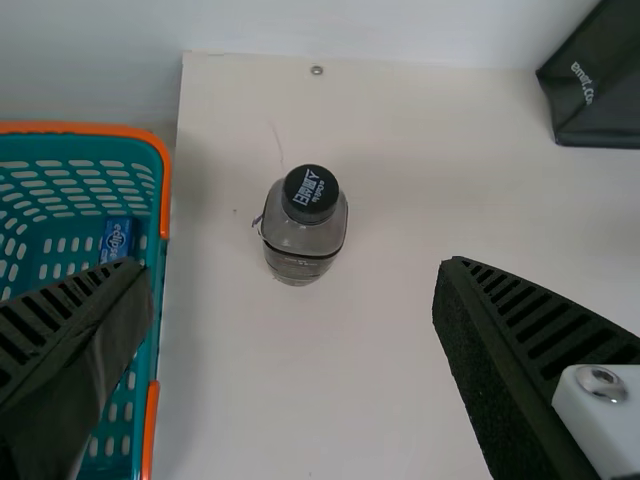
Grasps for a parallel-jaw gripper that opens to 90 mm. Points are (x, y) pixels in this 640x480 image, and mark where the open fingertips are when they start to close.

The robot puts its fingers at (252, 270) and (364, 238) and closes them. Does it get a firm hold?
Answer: No

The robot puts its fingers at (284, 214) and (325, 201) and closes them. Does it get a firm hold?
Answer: No

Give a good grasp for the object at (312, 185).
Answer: [[253, 208], [358, 227]]

